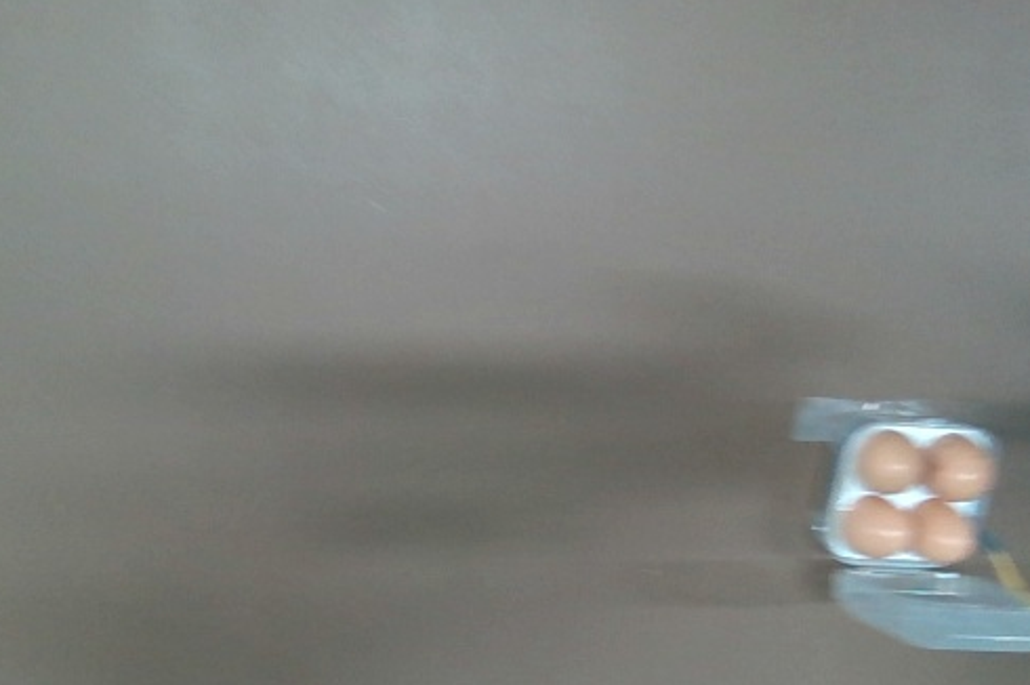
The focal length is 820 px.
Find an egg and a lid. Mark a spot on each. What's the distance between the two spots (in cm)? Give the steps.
Egg: at (888, 459), depth ≈ 51.3 cm
Lid: at (930, 608), depth ≈ 51.4 cm
Difference in the image plane ≈ 9.9 cm
Depth difference = 51.4 − 51.3 = 0.1 cm
Distance = √(difference in the image plane² + depth difference²) = √(9.9² + 0.1²) = 9.9 cm
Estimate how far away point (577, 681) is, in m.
0.599
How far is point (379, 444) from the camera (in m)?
0.530
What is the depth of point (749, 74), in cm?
47.9
